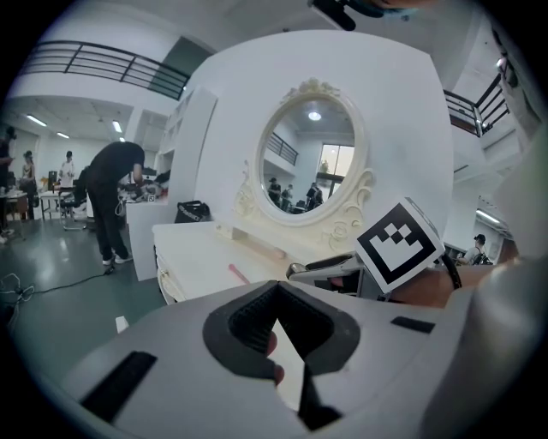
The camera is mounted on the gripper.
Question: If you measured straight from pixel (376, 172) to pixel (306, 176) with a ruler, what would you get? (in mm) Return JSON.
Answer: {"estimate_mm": 279}

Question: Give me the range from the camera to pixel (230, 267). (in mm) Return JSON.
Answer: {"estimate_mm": 388}

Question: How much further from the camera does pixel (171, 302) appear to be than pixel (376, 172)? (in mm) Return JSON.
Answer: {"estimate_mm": 199}

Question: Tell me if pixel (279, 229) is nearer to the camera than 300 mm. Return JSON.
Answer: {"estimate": false}

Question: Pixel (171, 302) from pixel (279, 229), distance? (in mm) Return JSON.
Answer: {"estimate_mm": 821}

